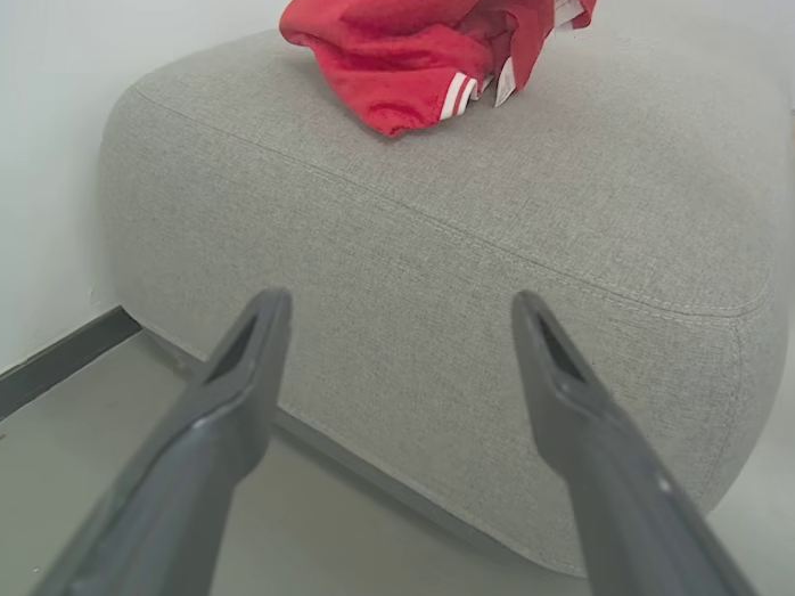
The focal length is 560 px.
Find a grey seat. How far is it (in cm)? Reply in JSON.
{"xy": [460, 230], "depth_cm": 34.9}
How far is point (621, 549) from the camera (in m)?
0.09
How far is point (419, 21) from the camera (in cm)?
39.0
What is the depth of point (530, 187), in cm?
36.1
